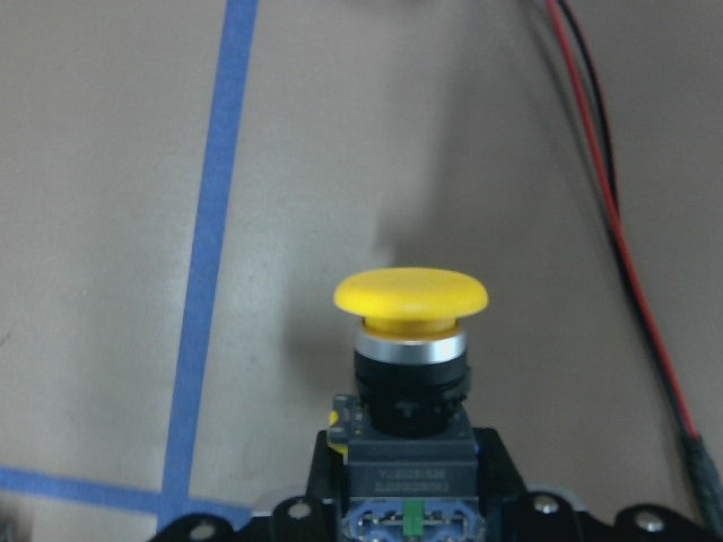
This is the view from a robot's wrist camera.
Find the depth of the surface at (673, 155). Report lengths in inches. A rough figure will do. -> 7
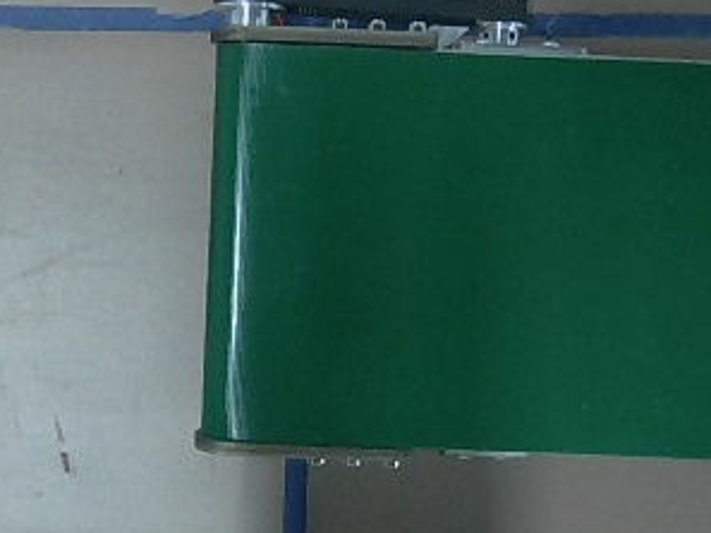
Find the depth of the surface at (429, 65). Report lengths in inches. A rough figure will do. -> 16
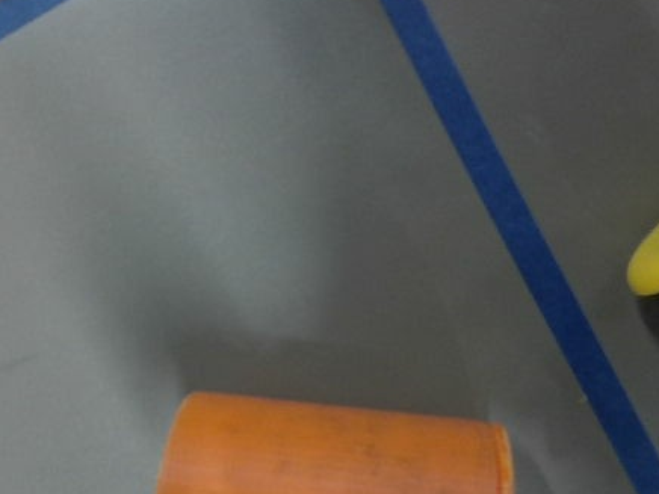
Find the depth of the surface at (513, 132). Report lengths in inches. A rough figure will do. -> 8
